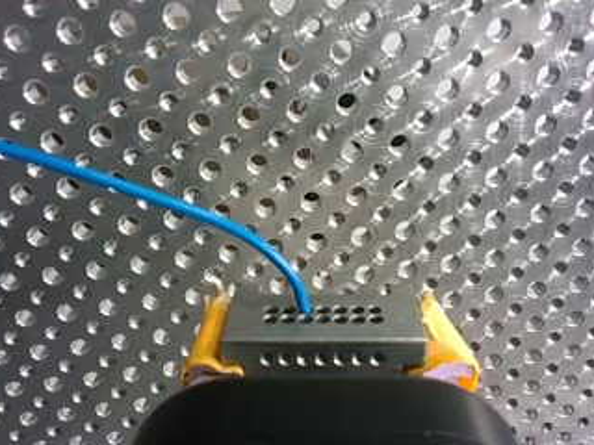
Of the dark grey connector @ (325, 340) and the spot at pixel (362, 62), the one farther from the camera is the spot at pixel (362, 62).
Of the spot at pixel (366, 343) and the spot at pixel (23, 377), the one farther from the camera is the spot at pixel (23, 377).
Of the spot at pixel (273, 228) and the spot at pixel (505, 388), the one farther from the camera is the spot at pixel (505, 388).
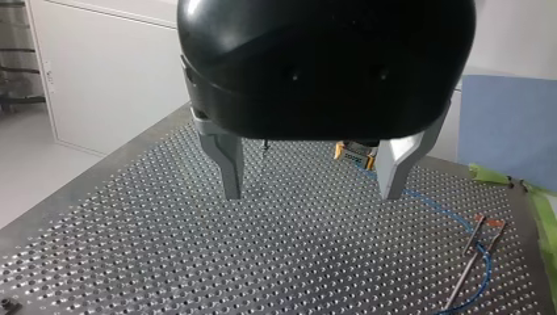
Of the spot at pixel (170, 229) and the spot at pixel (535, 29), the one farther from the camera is the spot at pixel (535, 29).
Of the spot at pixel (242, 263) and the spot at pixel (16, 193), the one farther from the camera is the spot at pixel (16, 193).
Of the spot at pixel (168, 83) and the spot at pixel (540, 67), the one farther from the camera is the spot at pixel (168, 83).
